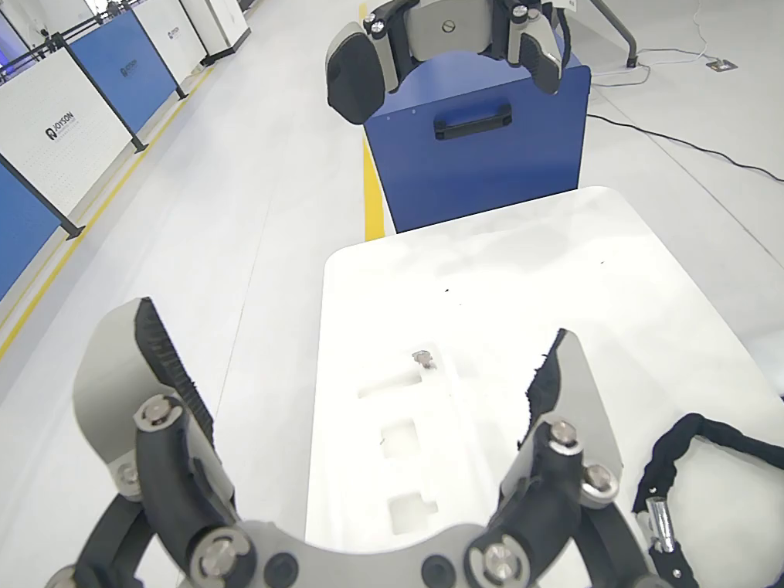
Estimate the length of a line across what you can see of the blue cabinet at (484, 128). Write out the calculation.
True span ≈ 40.2 cm
Endpoints: (374, 156), (586, 104)
Span in the image = √((586 - 374)² + (156 - 104)²) = 218 px
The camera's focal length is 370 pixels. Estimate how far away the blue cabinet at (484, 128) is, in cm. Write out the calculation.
Distance from the camera = focal length × true span / span in the image = 370 × 40.2 / 218 = 68.2 cm
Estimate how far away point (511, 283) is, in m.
0.630
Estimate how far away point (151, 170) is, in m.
3.315
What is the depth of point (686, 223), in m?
1.324
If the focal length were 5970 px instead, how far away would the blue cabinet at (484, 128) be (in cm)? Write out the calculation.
Distance from the camera = focal length × true span / span in the image = 5970 × 40.2 / 218 = 1100.9 cm
